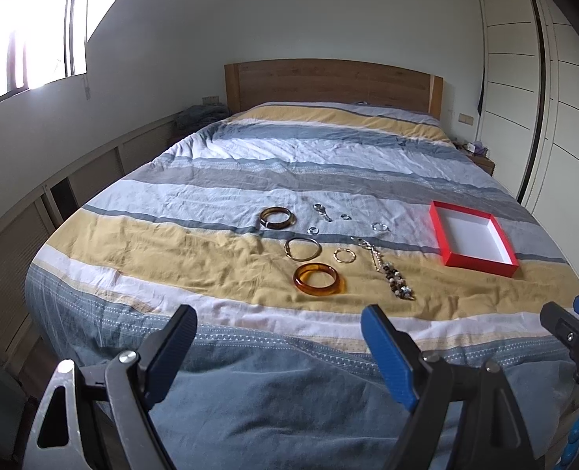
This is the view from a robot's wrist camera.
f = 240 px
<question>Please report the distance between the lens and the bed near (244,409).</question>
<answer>7.8 inches</answer>
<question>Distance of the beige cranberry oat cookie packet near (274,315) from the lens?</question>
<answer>not in frame</answer>
